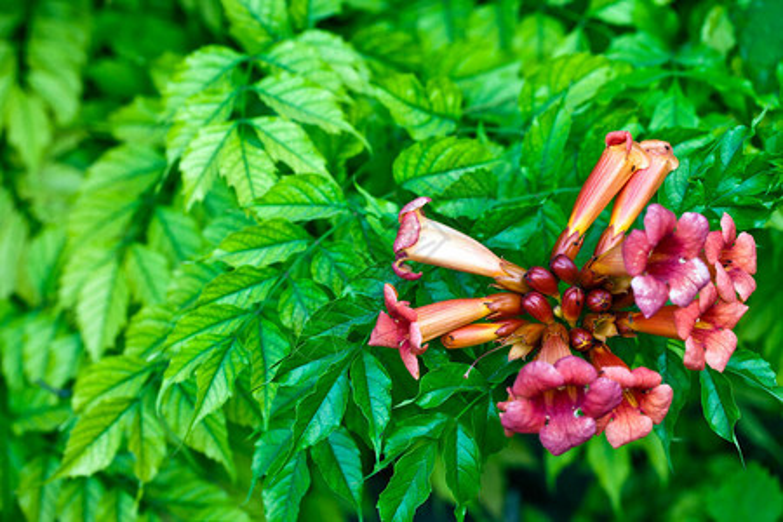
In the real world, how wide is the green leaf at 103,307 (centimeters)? about 2.7 cm
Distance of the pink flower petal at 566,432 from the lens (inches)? about 13.7 in
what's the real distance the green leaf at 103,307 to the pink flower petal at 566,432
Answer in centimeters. about 30.2 cm
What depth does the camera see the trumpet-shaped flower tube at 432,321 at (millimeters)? about 377 mm
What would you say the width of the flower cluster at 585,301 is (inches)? about 6.1 in
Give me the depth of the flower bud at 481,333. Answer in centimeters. about 38.6 cm
